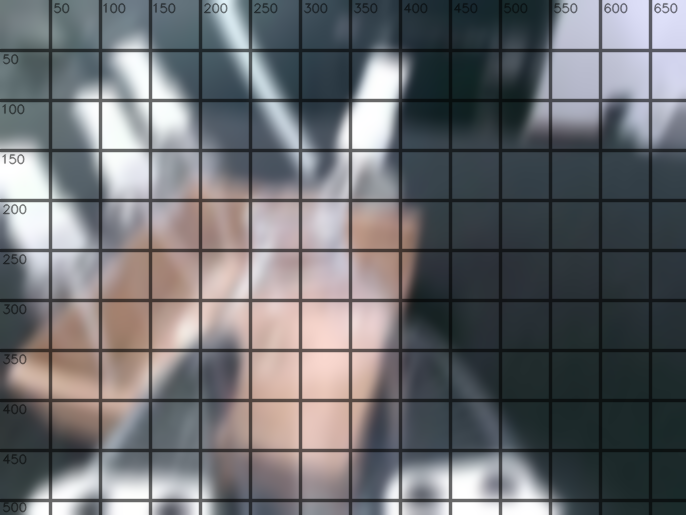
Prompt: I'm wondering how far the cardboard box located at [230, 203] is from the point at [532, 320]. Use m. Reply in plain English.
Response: A straight line from the point at [532, 320] to the cardboard box located at [230, 203] would be 0.189 m long.

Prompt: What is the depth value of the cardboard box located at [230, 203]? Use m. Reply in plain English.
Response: Measured from the camera, the cardboard box located at [230, 203] is 0.297 m away.

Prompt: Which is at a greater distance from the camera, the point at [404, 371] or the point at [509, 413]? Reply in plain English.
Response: Between the point at [404, 371] and the point at [509, 413], the one lying at greater depth is the point at [509, 413].

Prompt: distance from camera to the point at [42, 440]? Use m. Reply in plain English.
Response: In this image, the depth of the point at [42, 440] is roughly 0.241 m.

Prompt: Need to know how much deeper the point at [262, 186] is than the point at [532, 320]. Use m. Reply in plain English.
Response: Subtracting the depth of the point at [532, 320] from that of the point at [262, 186] gives 0.112 m.

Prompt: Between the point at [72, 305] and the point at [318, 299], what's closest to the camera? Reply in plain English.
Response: Looking at the point at [72, 305] and the point at [318, 299], the camera sits closer to the point at [318, 299].

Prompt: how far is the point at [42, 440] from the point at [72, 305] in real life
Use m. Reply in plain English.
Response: The point at [42, 440] lies at a distance from the point at [72, 305] of about 0.100 m.

